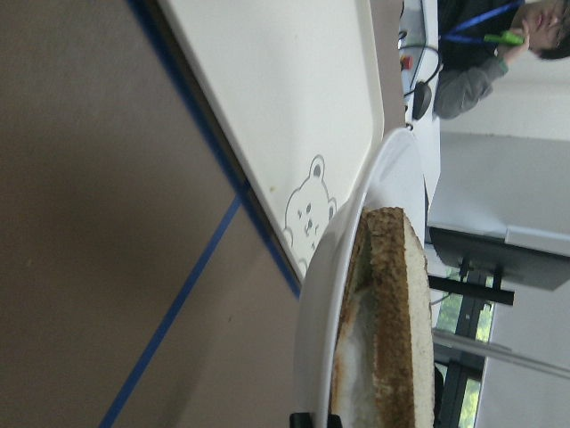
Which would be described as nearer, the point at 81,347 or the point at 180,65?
the point at 81,347

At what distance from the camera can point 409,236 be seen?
0.606 ft

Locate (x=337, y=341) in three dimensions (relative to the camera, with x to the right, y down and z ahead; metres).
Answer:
(0.020, 0.048, 0.160)

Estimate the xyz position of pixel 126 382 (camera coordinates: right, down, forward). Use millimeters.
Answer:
(-97, 101, 253)

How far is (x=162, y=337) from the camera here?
10.90 inches

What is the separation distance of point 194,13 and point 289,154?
0.16 m

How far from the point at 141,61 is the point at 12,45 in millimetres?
70

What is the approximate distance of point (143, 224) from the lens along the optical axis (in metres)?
0.25

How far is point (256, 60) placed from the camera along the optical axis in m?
0.31

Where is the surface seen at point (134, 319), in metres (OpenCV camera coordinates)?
(-0.093, 0.063, 0.254)

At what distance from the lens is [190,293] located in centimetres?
29.5

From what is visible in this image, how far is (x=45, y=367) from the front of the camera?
208 mm

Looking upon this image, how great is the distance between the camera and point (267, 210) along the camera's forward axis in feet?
1.18

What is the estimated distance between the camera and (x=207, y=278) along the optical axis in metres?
0.31

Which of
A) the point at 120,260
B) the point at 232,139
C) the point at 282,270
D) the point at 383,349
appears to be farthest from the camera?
the point at 282,270

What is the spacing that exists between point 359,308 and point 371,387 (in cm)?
2.9

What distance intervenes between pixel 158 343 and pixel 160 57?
18.1 cm

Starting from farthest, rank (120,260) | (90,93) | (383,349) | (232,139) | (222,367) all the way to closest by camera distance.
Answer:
(222,367), (232,139), (120,260), (90,93), (383,349)

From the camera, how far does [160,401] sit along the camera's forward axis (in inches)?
11.08

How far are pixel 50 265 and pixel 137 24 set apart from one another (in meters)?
0.14

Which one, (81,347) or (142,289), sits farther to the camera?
(142,289)

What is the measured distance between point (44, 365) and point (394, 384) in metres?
0.17

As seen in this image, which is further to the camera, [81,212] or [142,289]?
[142,289]
